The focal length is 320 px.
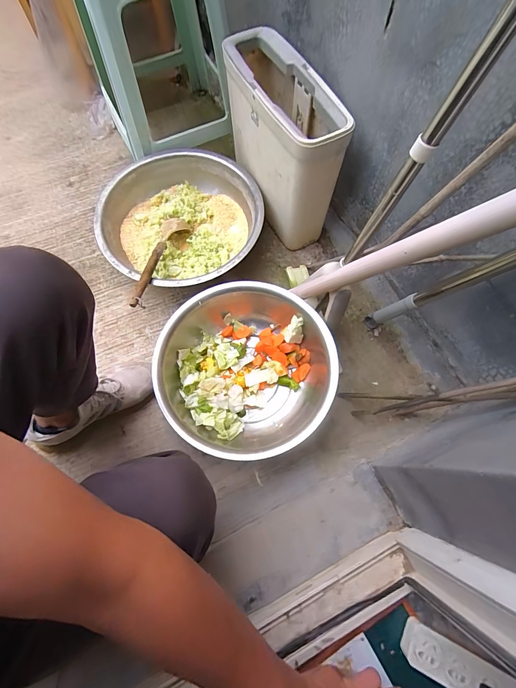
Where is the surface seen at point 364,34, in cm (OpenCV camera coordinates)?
(17.2, -50.4, 51.4)

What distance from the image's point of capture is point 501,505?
30.2cm

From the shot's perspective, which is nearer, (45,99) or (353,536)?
(353,536)

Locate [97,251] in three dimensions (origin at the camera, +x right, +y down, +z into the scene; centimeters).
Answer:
(-42.0, -24.1, 82.6)

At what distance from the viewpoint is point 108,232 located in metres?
0.74

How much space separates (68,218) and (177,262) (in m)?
0.36

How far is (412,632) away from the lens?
17.60 inches

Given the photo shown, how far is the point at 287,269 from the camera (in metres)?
0.80

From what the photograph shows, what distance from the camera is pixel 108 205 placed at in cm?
76.6

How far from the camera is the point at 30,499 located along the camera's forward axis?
0.616ft

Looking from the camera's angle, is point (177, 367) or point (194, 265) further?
point (194, 265)

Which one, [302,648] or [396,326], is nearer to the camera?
[302,648]

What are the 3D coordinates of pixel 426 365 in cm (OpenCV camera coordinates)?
(37.3, 4.6, 69.9)

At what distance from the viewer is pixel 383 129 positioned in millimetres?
558

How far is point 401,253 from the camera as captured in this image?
15.85 inches

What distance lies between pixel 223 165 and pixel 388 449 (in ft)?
2.48

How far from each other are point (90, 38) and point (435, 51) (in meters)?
0.85

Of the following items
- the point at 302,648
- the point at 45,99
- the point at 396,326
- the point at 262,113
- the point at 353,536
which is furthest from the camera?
the point at 45,99

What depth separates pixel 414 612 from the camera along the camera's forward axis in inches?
18.66

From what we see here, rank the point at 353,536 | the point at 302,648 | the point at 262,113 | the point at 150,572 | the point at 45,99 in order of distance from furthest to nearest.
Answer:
the point at 45,99
the point at 262,113
the point at 353,536
the point at 302,648
the point at 150,572

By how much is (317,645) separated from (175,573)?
33.8 cm

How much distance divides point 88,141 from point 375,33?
0.82 meters

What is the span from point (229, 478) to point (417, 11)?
2.616 ft
